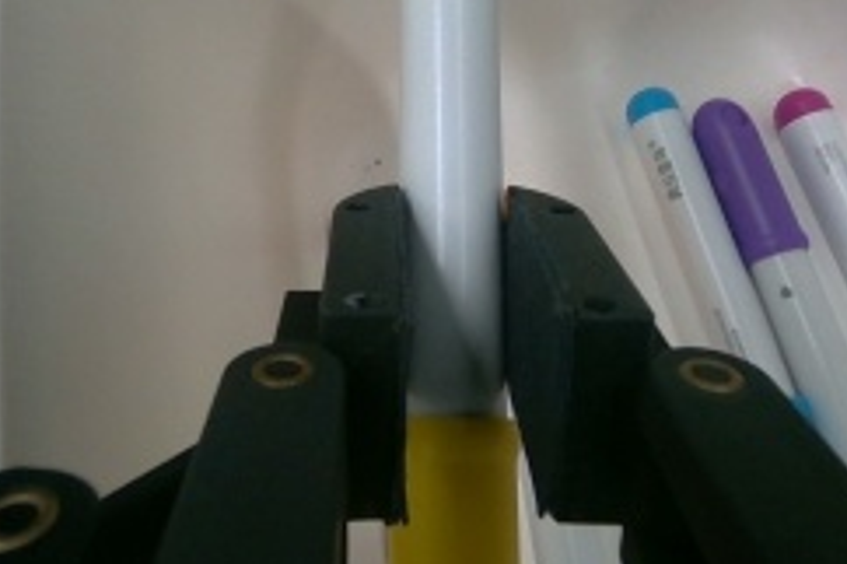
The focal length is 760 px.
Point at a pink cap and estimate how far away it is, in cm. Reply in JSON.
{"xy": [803, 99], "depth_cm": 20.9}
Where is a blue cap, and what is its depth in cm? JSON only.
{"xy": [652, 99], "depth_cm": 21.5}
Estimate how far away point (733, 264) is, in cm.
19.6
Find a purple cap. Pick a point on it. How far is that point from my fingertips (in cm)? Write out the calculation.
Where the fingertips would meet: pixel (437, 237), depth: about 11.2 cm
Purple cap: pixel (736, 159), depth: about 20.3 cm
Forward = object depth - fingertip depth = 20.3 - 11.2 = 9.1 cm
Right of the fingertips: about 8.7 cm
Down from the fingertips: about -1.6 cm
Total distance = sqrt(forward^2 + right^2 + down^2) = sqrt(9.1^2 + 8.7^2 + (-1.6)^2) = 12.7 cm
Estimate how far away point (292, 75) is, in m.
0.197
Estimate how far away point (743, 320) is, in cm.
18.9
